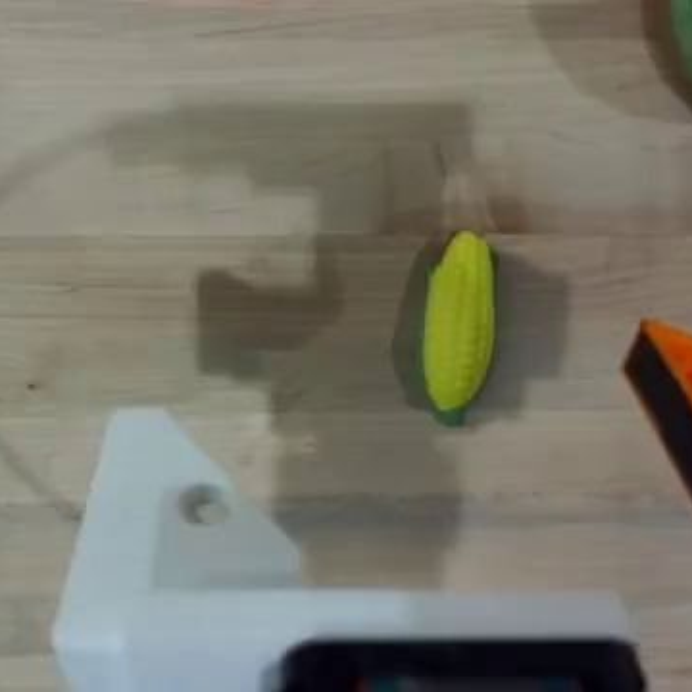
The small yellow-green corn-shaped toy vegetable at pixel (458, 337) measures 3.3 centimeters across.
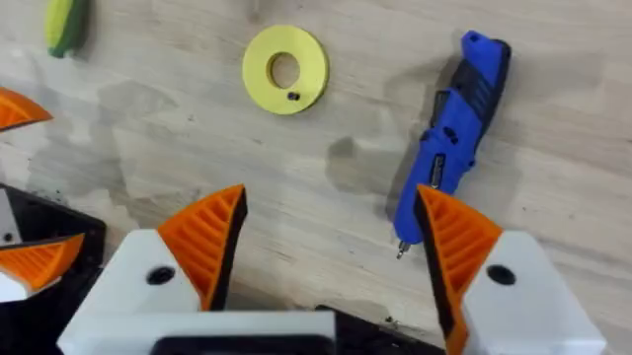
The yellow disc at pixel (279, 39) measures 8.9 centimeters across.
